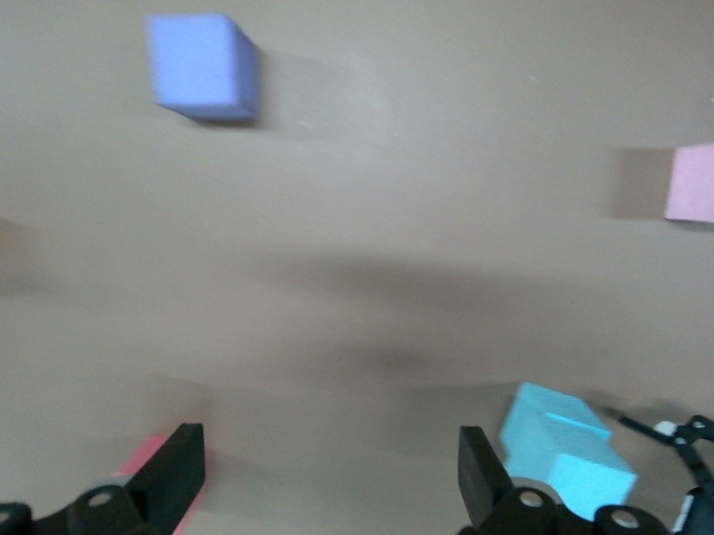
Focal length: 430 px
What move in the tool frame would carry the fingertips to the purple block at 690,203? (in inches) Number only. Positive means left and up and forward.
(-11.0, +4.0, +7.7)

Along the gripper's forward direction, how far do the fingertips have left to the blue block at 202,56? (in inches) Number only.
6.1

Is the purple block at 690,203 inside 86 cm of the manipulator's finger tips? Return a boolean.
True

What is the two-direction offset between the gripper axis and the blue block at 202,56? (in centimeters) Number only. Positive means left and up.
(+10.1, +20.1)

